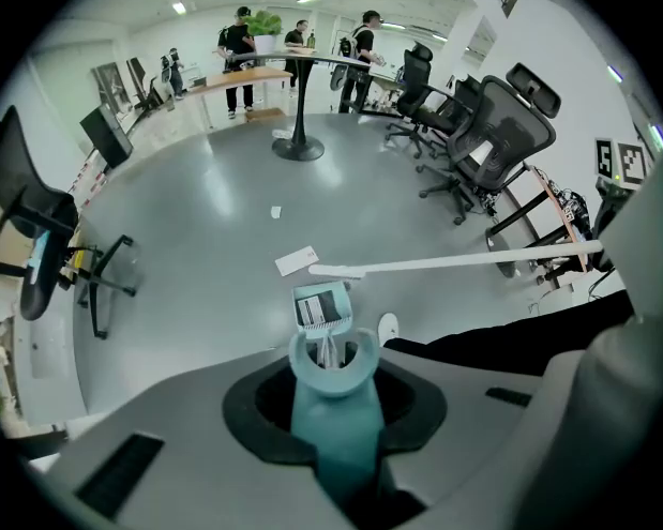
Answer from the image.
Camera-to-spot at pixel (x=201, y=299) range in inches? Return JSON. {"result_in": 26.4}
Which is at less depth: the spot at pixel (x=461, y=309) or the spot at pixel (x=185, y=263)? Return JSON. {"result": "spot at pixel (x=185, y=263)"}
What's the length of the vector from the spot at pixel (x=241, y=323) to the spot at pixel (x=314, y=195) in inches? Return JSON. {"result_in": 34.7}
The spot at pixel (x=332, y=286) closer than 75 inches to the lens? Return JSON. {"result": true}
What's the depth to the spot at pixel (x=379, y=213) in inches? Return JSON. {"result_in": 42.2}
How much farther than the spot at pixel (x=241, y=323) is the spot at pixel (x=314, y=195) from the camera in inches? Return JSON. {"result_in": 14.5}
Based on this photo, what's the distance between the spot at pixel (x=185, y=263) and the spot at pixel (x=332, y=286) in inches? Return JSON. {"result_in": 32.3}
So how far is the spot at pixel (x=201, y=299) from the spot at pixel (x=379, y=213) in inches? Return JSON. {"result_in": 46.6}
